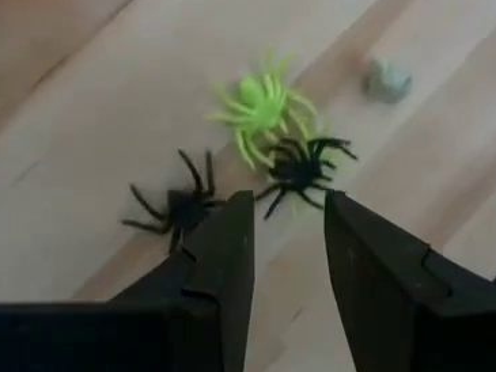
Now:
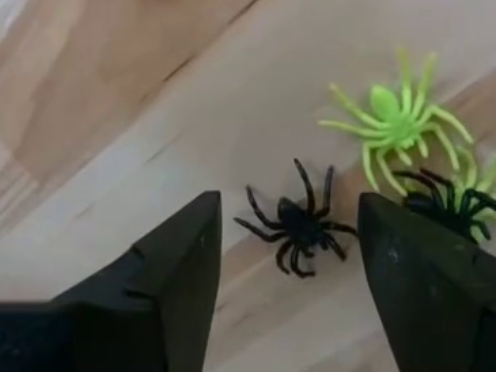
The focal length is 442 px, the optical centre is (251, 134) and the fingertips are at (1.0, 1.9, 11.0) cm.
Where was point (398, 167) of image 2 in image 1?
[265, 144]
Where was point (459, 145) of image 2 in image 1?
[302, 116]
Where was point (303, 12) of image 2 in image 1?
[180, 12]
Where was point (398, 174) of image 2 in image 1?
[265, 149]
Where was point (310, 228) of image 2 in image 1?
[195, 211]
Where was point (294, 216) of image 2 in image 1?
[181, 203]
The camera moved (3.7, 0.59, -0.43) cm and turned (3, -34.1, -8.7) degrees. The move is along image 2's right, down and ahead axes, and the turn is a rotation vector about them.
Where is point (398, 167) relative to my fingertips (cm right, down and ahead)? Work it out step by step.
In image 1: (265, 144)
Lens distortion: small
Without the rotation = (265, 144) rotated by (-3, 34.1, 8.7) degrees = (566, 199)
Parallax in x = 566 - 398 = 168 px
Pixels from centre = 566 - 251 = 315 px
Depth = (focal length * move right - pixels from centre * move ahead) / parallax = (442 * 3.7 - 315 * (-0.43)) / 168 = (1635.4 - (-135.45)) / 168 = 1770.85 / 168 = 10.5 cm
Right of the camera = (x - centre x) * depth / focal length = (398 - 251) * 10.5 / 442 = 3.5 cm
Down from the camera = (y - centre y) * depth / focal length = (167 - 134) * 10.5 / 442 = 0.8 cm
Offset = (right, down, depth) - fingertips = (3.5, 0.8, 10.5) - (1.0, 1.9, 11.0) = (2.5, -1.1, -0.5) cm
Between the fingers? maybe
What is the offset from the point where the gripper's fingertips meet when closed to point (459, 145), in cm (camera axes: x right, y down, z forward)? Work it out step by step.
In image 1: (302, 116)
Lens distortion: small
Without the rotation = (302, 116) rotated by (-3, 34.1, 8.7) degrees = (631, 173)
Parallax in x = 631 - 459 = 172 px
Pixels from centre = 631 - 251 = 380 px
Depth = (focal length * move right - pixels from centre * move ahead) / parallax = (442 * 3.7 - 380 * (-0.43)) / 172 = (1635.4 - (-163.4)) / 172 = 1798.8 / 172 = 10.5 cm
Right of the camera = (x - centre x) * depth / focal length = (459 - 251) * 10.5 / 442 = 4.9 cm
Down from the camera = (y - centre y) * depth / focal length = (145 - 134) * 10.5 / 442 = 0.3 cm
Offset = (right, down, depth) - fingertips = (4.9, 0.3, 10.5) - (1.0, 1.9, 11.0) = (3.9, -1.6, -0.5) cm
Between the fingers? maybe
